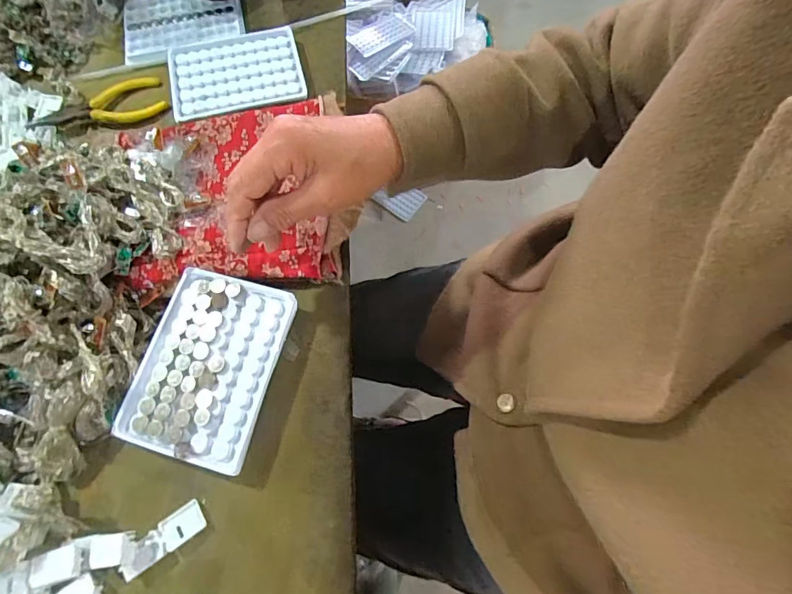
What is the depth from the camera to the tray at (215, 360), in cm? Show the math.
Edge pixels: (234, 277), (172, 458)
Real size parallel to the image plane ≈ 14.4 cm
Apparent size = √((234 − 172)² + (458 − 277)²) = 191 px
Focal length ≈ 450 px
Distance from the camera = focal length × real size ÷ apparent size = 450 × 14.4 ÷ 191 = 33.9 cm
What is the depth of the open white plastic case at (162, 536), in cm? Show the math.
Edge pixels: (118, 569), (203, 510)
Real size parallel to the image plane ≈ 6.8 cm
Apparent size = √((203 − 118)² + (569 − 510)²) = 103 px
Distance from the camera = focal length × real size ÷ apparent size = 450 × 6.8 ÷ 103 = 29.7 cm
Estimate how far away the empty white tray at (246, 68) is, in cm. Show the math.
Edge pixels: (169, 86), (301, 62)
Real size parallel to the image plane ≈ 13.5 cm
Apparent size = √((301 − 169)² + (86 − 62)²) = 134 px
Distance from the camera = focal length × real size ÷ apparent size = 450 × 13.5 ÷ 134 = 45.3 cm
